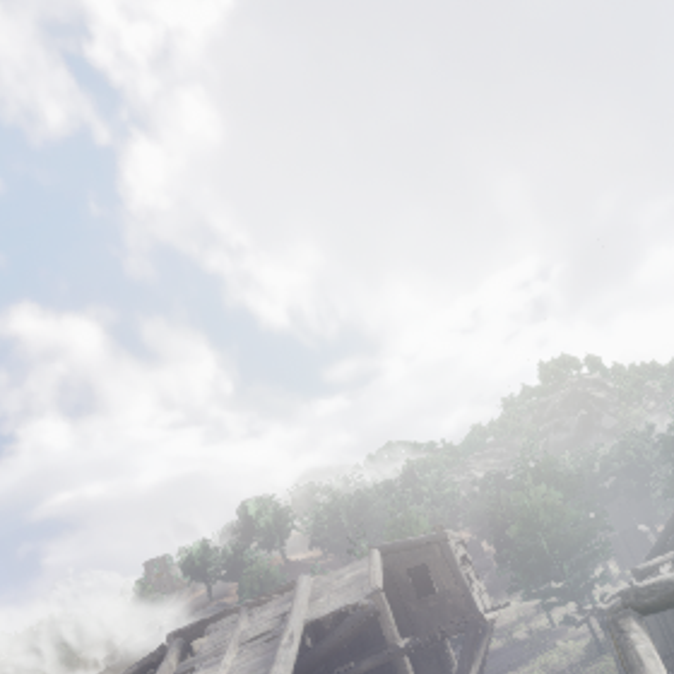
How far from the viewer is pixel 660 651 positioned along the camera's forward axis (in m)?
32.0

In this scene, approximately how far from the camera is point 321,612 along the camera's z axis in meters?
22.8

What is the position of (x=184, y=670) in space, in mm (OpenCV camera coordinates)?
(-4281, 9919, 23785)

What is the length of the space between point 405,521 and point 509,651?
12.2 meters

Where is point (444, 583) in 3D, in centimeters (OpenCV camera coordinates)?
(359, 790, 2438)

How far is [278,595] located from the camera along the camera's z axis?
1005 inches

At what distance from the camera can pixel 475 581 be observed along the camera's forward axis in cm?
2682

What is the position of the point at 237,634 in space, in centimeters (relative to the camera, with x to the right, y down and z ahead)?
(-279, 904, 2406)

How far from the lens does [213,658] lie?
929 inches

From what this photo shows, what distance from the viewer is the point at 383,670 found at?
2399 cm

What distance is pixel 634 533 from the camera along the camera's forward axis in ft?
210

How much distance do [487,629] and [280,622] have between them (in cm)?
802

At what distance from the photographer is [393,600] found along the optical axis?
962 inches

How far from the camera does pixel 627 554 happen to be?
68.2 m
